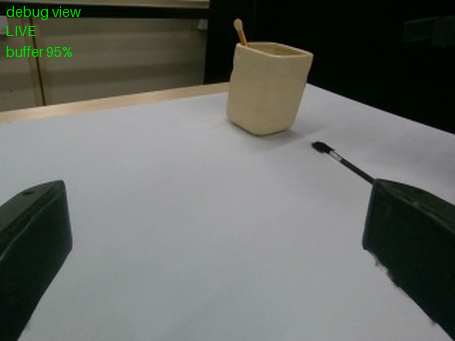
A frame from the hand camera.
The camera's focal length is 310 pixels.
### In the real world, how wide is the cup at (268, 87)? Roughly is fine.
Measured across, the cup at (268, 87) comes to 10cm.

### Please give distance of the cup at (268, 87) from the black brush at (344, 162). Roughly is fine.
Between the cup at (268, 87) and the black brush at (344, 162), the distance is 14cm.

